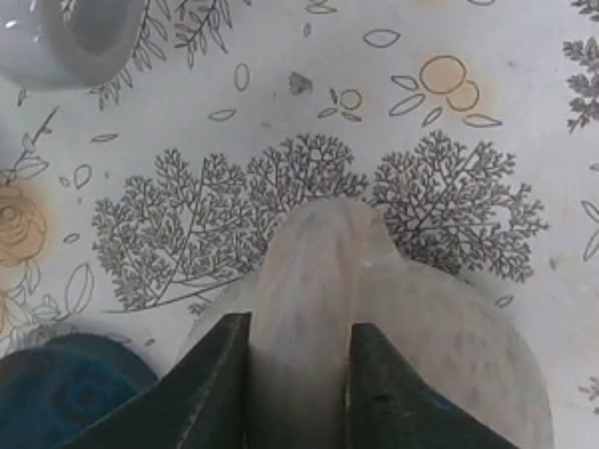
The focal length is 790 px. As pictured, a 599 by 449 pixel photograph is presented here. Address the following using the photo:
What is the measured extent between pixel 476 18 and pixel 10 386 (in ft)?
0.528

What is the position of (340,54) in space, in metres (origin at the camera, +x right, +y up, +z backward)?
(0.011, 0.043, -0.201)

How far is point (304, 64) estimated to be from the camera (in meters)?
0.204

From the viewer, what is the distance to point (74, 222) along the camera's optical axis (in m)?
0.241

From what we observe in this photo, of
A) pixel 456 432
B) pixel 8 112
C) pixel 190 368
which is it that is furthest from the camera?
pixel 8 112

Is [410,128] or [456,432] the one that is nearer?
[456,432]

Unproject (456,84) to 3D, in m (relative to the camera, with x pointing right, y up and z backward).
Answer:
(0.040, 0.035, -0.198)

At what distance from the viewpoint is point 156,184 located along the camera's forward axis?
0.229 m

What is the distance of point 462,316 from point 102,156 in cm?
11.7

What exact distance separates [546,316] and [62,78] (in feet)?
0.489

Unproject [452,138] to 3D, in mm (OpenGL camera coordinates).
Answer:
(40, 22, -204)

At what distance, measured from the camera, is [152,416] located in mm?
94

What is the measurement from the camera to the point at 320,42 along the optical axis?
0.201 m

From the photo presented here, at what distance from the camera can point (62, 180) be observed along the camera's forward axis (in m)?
0.235

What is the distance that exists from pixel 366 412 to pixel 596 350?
140 mm

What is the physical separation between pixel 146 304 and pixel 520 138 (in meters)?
0.124

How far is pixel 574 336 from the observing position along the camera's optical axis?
0.723 feet

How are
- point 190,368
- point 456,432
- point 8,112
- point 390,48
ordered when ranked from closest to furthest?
point 456,432 < point 190,368 < point 390,48 < point 8,112

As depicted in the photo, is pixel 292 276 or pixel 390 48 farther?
pixel 390 48

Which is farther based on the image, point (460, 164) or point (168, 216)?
point (168, 216)

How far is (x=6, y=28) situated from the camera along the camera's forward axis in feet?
0.404

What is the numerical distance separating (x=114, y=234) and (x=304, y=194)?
0.203ft

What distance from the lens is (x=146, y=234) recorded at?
23.7 cm
